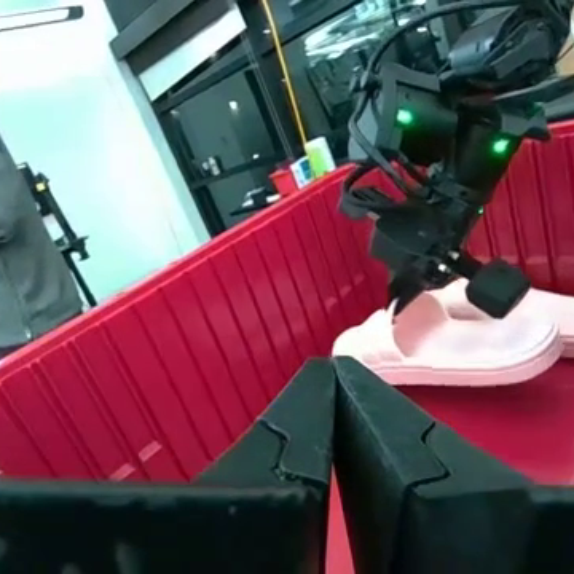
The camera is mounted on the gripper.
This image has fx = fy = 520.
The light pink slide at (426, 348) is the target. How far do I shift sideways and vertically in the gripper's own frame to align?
130 mm to the right, 172 mm down

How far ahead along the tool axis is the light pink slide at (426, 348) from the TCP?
367 mm

